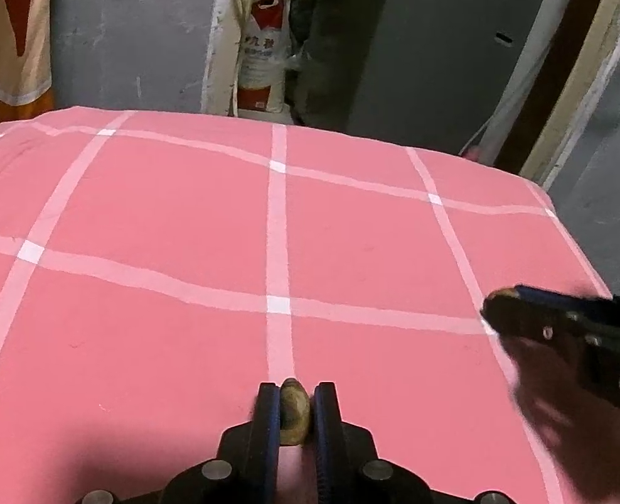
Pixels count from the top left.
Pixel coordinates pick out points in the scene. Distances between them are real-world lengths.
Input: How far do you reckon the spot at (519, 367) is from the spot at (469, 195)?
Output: Around 14.4 cm, point to point.
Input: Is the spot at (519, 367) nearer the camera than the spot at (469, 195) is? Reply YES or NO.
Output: YES
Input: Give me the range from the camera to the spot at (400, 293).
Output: It's about 17.8 cm away.
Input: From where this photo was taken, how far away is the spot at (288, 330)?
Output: 14.6 cm from the camera.
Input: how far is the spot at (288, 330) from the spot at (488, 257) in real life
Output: ~14.0 cm
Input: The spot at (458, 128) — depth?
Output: That's 108.7 cm.
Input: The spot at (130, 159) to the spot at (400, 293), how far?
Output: approx 15.5 cm
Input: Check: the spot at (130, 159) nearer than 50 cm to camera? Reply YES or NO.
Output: YES
